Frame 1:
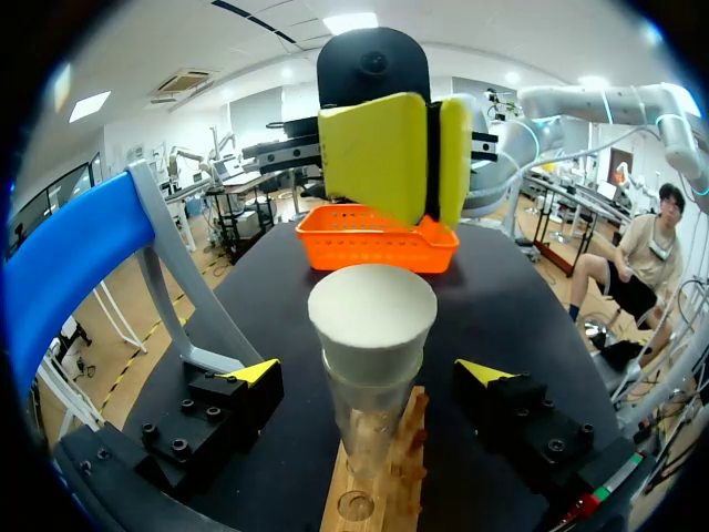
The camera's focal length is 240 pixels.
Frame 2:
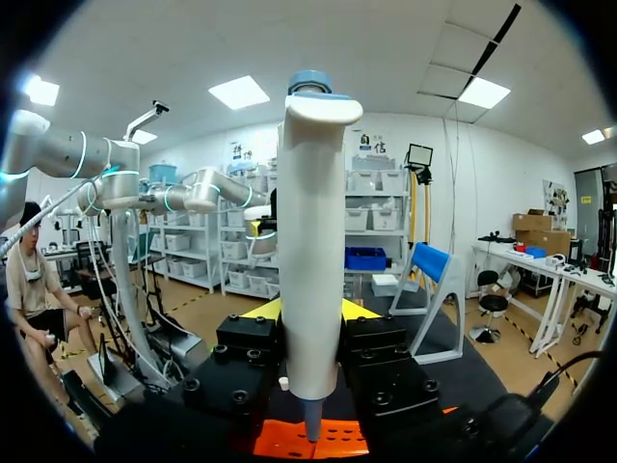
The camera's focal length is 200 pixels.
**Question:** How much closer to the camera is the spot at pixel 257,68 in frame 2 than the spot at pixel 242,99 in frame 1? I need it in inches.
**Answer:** 89.9 inches

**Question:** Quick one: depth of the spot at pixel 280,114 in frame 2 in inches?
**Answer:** 106.7 inches

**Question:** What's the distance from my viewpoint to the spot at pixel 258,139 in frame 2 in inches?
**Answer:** 115.3 inches

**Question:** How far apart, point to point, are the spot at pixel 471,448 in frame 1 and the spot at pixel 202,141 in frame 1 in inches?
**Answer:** 246.0 inches

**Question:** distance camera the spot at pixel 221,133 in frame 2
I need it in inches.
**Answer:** 121.8 inches

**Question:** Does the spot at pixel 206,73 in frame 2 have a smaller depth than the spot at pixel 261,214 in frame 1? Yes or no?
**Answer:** Yes

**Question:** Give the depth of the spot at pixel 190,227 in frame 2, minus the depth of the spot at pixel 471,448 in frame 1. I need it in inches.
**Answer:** 94.9 inches

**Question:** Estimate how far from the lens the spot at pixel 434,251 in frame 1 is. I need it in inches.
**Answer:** 15.5 inches

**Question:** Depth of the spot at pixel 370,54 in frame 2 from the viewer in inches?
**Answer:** 53.8 inches

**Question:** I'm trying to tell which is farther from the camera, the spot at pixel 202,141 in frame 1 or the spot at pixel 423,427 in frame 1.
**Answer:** The spot at pixel 202,141 in frame 1

